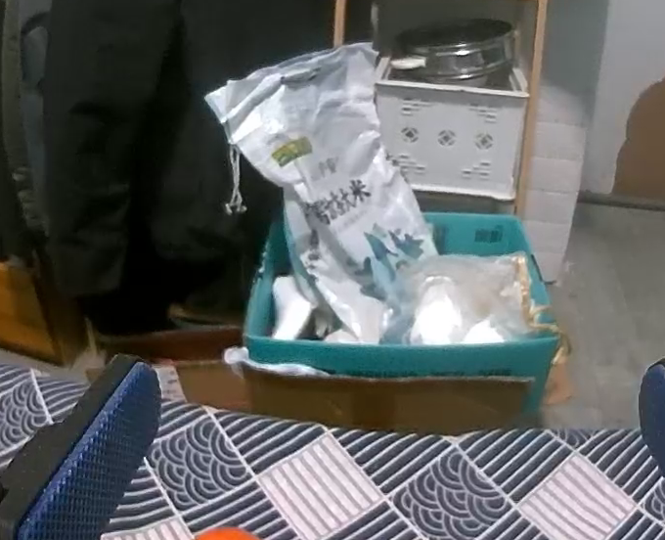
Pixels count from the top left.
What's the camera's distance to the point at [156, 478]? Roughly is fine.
47 cm.

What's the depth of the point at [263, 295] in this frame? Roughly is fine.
74 cm.

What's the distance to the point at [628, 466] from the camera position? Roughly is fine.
45 cm.

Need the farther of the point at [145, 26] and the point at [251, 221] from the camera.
The point at [251, 221].

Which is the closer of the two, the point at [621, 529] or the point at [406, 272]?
The point at [621, 529].

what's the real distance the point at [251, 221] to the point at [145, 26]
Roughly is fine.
29 cm.

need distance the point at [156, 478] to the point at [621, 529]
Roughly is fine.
38 cm.

